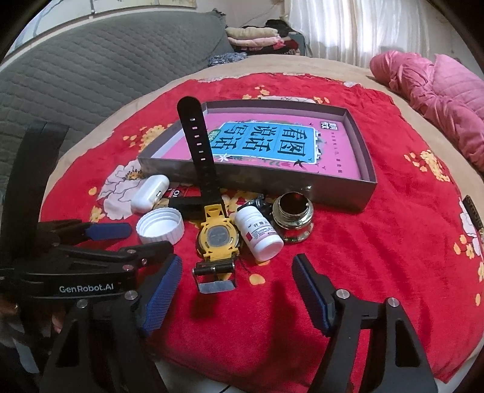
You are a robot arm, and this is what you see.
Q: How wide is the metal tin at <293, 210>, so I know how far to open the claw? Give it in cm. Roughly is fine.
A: 3 cm
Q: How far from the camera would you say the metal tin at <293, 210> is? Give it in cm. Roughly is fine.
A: 15 cm
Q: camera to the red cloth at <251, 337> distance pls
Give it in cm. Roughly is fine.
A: 11 cm
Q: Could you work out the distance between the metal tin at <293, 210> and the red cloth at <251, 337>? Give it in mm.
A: 106 mm
